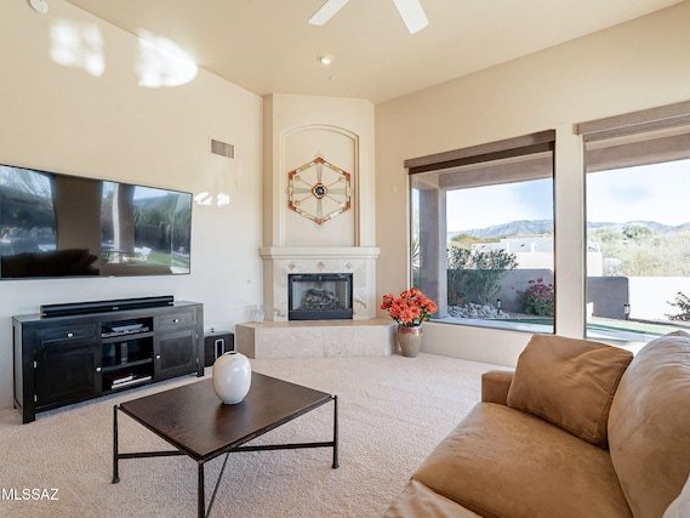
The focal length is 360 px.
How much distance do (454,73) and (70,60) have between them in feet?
12.7

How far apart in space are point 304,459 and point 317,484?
0.83ft

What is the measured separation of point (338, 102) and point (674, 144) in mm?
3625

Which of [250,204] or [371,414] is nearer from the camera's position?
[371,414]

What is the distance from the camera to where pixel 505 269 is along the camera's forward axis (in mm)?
4254

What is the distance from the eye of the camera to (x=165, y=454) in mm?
1818

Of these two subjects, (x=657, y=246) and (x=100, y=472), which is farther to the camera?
(x=657, y=246)

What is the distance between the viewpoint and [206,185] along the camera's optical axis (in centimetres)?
421

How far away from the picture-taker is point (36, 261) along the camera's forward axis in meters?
2.78

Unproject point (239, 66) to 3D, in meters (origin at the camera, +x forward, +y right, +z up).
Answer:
(4.11, -1.21, 2.21)

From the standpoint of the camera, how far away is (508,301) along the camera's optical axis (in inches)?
165

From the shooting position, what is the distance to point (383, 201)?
503 cm

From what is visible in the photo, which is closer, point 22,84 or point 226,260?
point 22,84

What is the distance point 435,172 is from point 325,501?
13.0 ft

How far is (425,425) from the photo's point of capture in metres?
2.54

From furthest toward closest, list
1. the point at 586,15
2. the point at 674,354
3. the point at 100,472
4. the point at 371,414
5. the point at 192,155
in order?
1. the point at 192,155
2. the point at 586,15
3. the point at 371,414
4. the point at 100,472
5. the point at 674,354

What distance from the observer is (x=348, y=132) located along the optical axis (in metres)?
4.97

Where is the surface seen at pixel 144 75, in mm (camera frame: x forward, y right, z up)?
(3626, -2027, 1854)

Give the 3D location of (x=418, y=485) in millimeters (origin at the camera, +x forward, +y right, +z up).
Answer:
(1237, 252, -775)

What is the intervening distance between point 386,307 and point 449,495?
3.28 meters

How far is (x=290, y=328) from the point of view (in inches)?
169

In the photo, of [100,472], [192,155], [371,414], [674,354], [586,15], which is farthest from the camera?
[192,155]

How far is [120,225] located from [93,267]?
1.45 feet
